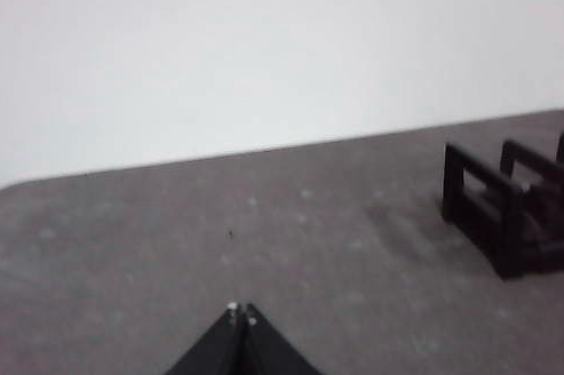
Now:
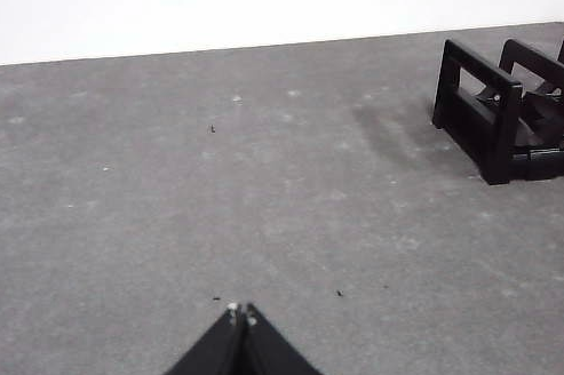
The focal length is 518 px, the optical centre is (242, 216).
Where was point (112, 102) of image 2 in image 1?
[136, 211]
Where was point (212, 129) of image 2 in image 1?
[230, 234]
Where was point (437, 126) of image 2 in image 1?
[447, 221]
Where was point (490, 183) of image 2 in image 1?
[504, 279]
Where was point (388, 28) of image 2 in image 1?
[392, 125]
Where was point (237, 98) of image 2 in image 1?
[253, 202]
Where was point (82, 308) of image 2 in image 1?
out of view
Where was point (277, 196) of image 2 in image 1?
[296, 299]
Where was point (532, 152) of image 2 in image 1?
[541, 247]
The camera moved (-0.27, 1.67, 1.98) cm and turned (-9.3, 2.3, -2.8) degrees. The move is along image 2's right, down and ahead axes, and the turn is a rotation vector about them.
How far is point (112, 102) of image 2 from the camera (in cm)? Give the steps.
Same point in image 1: (136, 211)
Lens distortion: small
Without the rotation = (136, 211) rotated by (9.3, -2.3, 2.8) degrees = (115, 120)
Disparity in y = 120 - 102 = 18 px
Pixels from centre = 120 - 216 = -96 px
Depth = (focal length * move down - pixels from centre * move ahead) / disparity = (518 * 1.67 - (-96) * 1.98) / 18 = (865.06 - (-190.08)) / 18 = 1055.14 / 18 = 58.6 cm
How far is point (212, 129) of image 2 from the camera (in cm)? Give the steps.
Same point in image 1: (230, 234)
Lens distortion: small
Without the rotation = (230, 234) rotated by (9.3, -2.3, 2.8) degrees = (210, 148)
Disparity in y = 148 - 129 = 19 px
Pixels from centre = 148 - 216 = -68 px
Depth = (focal length * move down - pixels from centre * move ahead) / disparity = (518 * 1.67 - (-68) * 1.98) / 19 = (865.06 - (-134.64)) / 19 = 999.7 / 19 = 52.6 cm
